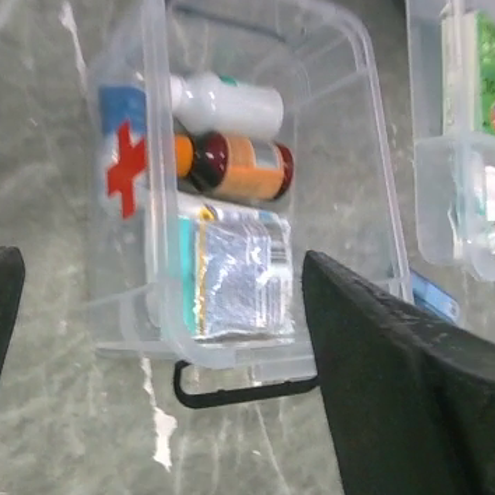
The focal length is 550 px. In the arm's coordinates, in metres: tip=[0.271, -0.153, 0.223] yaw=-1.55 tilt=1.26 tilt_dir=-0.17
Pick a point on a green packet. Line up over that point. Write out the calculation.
Green packet: pixel (473, 88)
Where the gripper would land: (7, 330)
Gap right in the image ≈ 0.136 m
Gap up in the image ≈ 0.090 m
Image right, in the arm's axes = (cos(yaw), sin(yaw)) = (cos(-1.55), sin(-1.55)) = (0.021, -1.000)
Image up, in the arm's axes = (-sin(yaw), cos(yaw)) = (1.000, 0.021)
Move = gap right × image right + gap up × image up = 0.136 × (0.021, -1.000) + 0.090 × (1.000, 0.021) = (0.093, -0.134) m
Goal = tip + move = (0.271, -0.153) + (0.093, -0.134) = (0.364, -0.287) m
Distance to move = √(0.093² + (-0.134)²) = 0.163 m
Lined up before moving (within 0.02 m)? 0.163 ≥ 0.02, so no
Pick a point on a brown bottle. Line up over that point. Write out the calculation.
Brown bottle: pixel (234, 165)
Where the gripper would land: (7, 330)
Gap right in the image ≈ 0.129 m
Gap up in the image ≈ 0.113 m
Image right, in the arm's axes = (cos(yaw), sin(yaw)) = (cos(-1.55), sin(-1.55)) = (0.021, -1.000)
Image up, in the arm's axes = (-sin(yaw), cos(yaw)) = (1.000, 0.021)
Move = gap right × image right + gap up × image up = 0.129 × (0.021, -1.000) + 0.113 × (1.000, 0.021) = (0.116, -0.127) m
Goal = tip + move = (0.271, -0.153) + (0.116, -0.127) = (0.387, -0.280) m
Distance to move = √(0.116² + (-0.127)²) = 0.172 m
Lined up before moving (within 0.02 m)? 0.172 ≥ 0.02, so no
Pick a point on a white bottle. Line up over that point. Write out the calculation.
White bottle: pixel (209, 102)
Where the gripper would land: (7, 330)
Gap right in the image ≈ 0.111 m
Gap up in the image ≈ 0.159 m
Image right, in the arm's axes = (cos(yaw), sin(yaw)) = (cos(-1.55), sin(-1.55)) = (0.021, -1.000)
Image up, in the arm's axes = (-sin(yaw), cos(yaw)) = (1.000, 0.021)
Move = gap right × image right + gap up × image up = 0.111 × (0.021, -1.000) + 0.159 × (1.000, 0.021) = (0.161, -0.108) m
Goal = tip + move = (0.271, -0.153) + (0.161, -0.108) = (0.432, -0.261) m
Distance to move = √(0.161² + (-0.108)²) = 0.194 m
Lined up before moving (within 0.02 m)? 0.194 ≥ 0.02, so no
